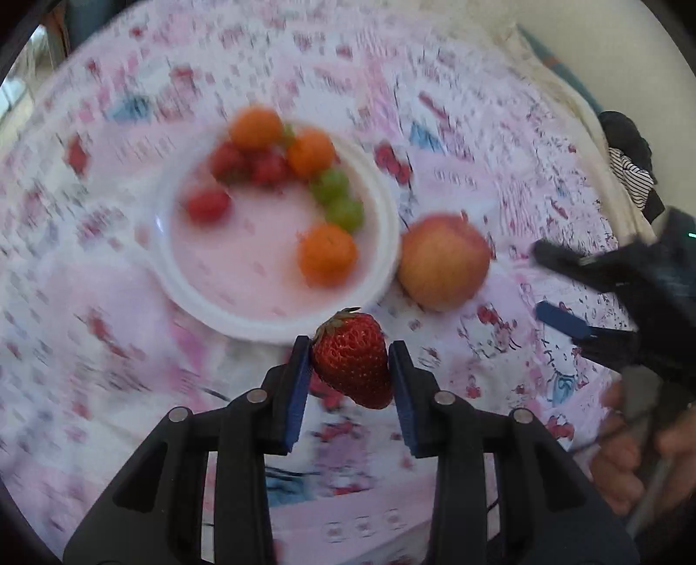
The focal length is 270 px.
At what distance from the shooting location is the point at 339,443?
162 mm

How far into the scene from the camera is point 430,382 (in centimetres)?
8.3

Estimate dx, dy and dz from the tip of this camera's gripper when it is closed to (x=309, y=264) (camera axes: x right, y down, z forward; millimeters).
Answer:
(-27, -44, 49)

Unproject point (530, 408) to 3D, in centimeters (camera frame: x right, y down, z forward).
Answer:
(19.9, 14.3, 21.9)

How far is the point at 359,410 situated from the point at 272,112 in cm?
24.4

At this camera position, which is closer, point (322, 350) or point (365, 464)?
point (322, 350)

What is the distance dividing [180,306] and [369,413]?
0.149 meters

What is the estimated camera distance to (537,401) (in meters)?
0.222

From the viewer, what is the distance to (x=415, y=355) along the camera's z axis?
0.671 feet

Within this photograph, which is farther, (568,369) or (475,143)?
(475,143)

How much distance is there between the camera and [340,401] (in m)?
0.175

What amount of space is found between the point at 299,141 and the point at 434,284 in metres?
0.157

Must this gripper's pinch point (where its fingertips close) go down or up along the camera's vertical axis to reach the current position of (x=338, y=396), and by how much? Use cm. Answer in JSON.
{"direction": "down", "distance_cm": 4.8}

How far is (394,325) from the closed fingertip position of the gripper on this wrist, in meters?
0.087

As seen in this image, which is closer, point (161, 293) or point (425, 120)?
point (161, 293)

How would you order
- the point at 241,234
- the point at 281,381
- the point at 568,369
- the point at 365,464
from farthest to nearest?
the point at 568,369 > the point at 241,234 > the point at 365,464 > the point at 281,381

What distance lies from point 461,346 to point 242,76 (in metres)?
0.362

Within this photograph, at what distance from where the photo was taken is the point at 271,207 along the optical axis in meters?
0.209

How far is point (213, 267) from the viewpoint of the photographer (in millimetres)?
179

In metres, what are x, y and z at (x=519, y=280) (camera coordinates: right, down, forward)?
(0.192, 0.002, 0.259)

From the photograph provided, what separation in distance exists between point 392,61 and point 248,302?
1.320 feet

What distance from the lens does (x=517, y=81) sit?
54.2 centimetres

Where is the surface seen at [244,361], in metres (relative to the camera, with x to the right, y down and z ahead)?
(-0.071, 0.056, 0.164)

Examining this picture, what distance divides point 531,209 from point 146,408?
0.468 m

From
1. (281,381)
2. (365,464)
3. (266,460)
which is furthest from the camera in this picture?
(365,464)

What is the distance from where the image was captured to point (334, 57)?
0.281m

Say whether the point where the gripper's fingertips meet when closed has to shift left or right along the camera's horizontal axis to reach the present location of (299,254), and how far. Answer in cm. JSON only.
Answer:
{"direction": "left", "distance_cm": 3.6}
